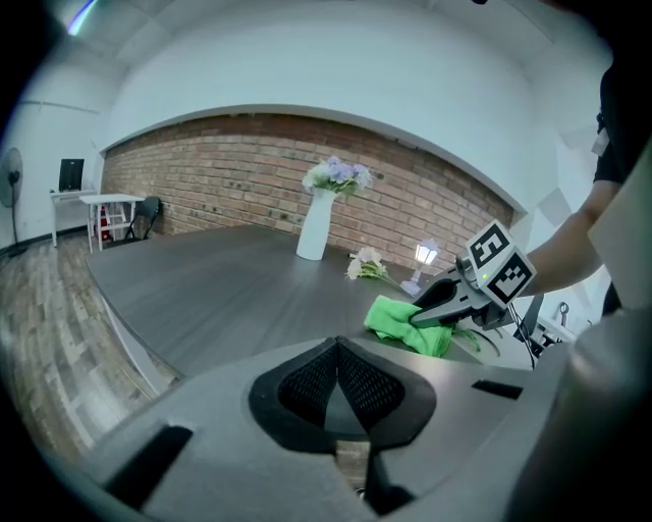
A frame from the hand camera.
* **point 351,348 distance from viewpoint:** 0.089 meters
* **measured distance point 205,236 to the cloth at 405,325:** 0.622 meters
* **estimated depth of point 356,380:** 0.078 meters
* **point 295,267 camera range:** 0.419 meters
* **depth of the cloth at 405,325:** 0.226 meters
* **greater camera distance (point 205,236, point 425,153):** point 425,153
